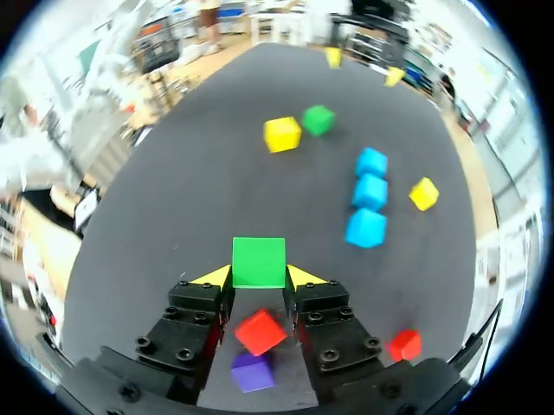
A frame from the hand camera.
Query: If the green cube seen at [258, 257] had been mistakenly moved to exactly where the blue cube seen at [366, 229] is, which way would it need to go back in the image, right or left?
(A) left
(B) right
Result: (A) left
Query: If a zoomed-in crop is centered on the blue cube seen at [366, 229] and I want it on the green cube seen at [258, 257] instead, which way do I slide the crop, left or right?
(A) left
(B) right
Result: (A) left
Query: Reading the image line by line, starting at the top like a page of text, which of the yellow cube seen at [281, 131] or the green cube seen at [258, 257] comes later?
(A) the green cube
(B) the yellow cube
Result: (A) the green cube
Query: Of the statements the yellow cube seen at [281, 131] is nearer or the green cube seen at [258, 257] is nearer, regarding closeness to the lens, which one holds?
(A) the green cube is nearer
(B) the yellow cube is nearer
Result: (A) the green cube is nearer
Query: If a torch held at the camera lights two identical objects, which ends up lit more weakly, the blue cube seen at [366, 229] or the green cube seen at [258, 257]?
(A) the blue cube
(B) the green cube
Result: (A) the blue cube
